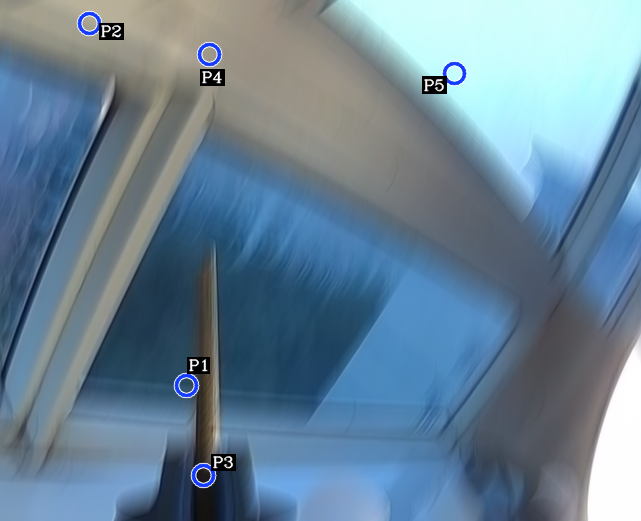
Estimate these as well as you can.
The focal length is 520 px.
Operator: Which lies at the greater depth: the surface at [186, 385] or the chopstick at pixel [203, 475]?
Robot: surface at [186, 385]
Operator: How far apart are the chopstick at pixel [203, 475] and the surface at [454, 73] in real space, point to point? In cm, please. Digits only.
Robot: 57.7
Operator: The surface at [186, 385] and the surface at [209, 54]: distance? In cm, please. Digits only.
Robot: 35.4
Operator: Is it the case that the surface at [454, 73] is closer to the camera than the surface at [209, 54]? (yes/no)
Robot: No
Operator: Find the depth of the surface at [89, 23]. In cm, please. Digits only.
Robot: 25.7
